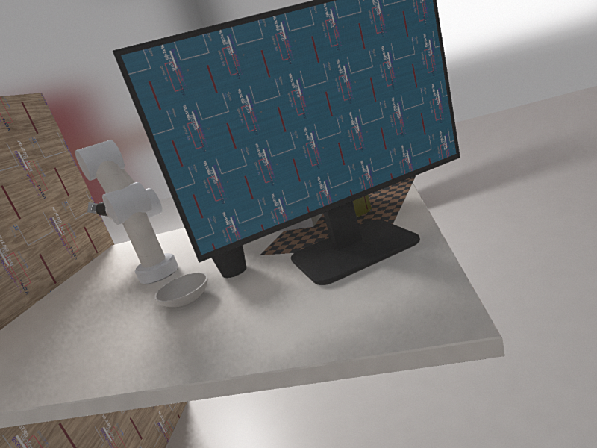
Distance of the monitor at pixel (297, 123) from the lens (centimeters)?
68
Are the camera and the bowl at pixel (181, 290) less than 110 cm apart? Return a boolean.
True
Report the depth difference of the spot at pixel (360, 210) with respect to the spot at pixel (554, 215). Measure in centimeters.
-121
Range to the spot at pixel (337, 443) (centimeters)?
121
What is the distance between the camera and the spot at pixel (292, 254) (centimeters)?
82
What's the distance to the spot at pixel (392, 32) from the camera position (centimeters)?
70
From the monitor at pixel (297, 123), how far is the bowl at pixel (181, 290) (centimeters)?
41
